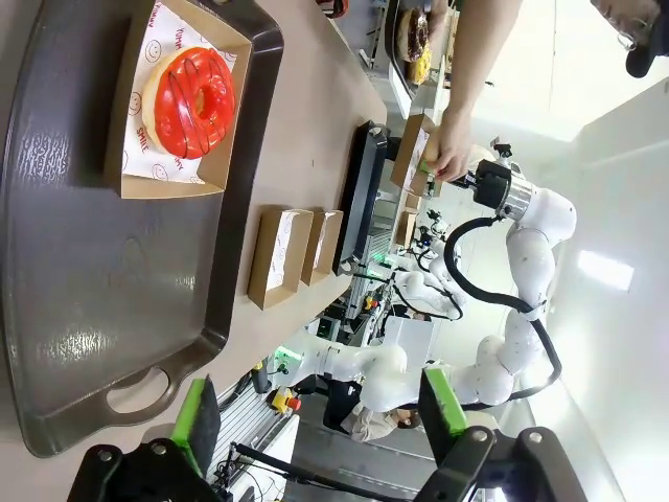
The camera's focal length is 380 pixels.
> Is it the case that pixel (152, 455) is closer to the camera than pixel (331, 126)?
yes
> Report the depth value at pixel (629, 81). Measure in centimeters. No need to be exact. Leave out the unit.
260
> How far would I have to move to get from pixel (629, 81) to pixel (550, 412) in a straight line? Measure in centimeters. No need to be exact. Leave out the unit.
323
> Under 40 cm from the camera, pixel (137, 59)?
yes
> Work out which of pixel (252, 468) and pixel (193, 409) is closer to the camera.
pixel (193, 409)
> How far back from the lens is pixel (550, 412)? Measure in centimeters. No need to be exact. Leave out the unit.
266
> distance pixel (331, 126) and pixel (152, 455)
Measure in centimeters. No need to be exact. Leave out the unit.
67
